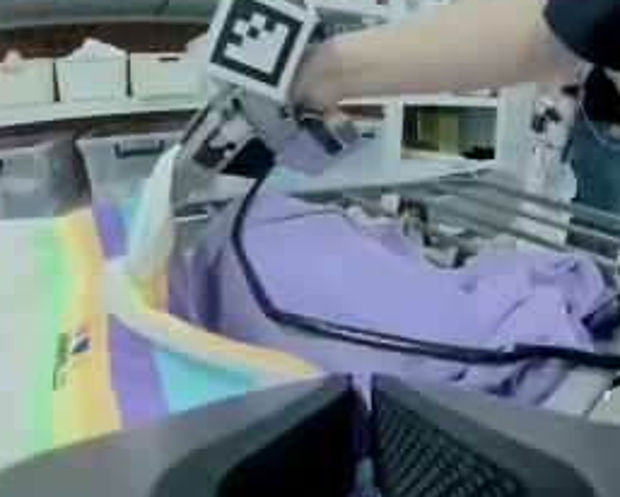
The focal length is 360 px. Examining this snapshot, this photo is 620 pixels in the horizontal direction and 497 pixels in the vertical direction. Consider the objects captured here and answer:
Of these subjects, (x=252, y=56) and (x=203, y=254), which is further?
(x=203, y=254)

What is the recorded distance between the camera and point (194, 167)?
28.9 cm

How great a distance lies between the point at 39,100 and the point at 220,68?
1212mm

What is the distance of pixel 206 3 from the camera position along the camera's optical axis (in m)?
1.328

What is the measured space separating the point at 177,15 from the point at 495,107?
2.062 metres

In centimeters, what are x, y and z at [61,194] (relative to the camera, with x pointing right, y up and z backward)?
(-99.7, 19.0, -132.7)

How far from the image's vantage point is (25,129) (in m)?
1.409

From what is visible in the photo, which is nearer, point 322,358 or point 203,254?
point 322,358

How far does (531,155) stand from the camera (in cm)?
268.2

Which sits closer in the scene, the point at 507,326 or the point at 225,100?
the point at 507,326

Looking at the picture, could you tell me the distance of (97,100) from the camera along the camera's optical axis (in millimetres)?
1126

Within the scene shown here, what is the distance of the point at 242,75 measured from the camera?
0.767 feet

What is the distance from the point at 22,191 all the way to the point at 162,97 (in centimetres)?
60.5

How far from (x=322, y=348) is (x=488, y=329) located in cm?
10.9

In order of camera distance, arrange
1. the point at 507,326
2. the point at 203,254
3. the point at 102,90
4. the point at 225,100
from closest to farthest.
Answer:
the point at 507,326 → the point at 225,100 → the point at 203,254 → the point at 102,90

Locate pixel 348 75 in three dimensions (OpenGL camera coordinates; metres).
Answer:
(0.028, 0.135, -0.262)

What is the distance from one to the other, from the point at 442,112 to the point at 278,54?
2.426 m

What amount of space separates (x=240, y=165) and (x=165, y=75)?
106.6 cm

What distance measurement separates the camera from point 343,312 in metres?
0.255

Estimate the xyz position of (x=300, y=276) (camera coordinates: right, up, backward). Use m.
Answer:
(-0.008, -0.023, -0.297)

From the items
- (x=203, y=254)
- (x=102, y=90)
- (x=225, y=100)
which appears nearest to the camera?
(x=225, y=100)

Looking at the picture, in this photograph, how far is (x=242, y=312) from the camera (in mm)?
318

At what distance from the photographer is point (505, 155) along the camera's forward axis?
7.778 feet
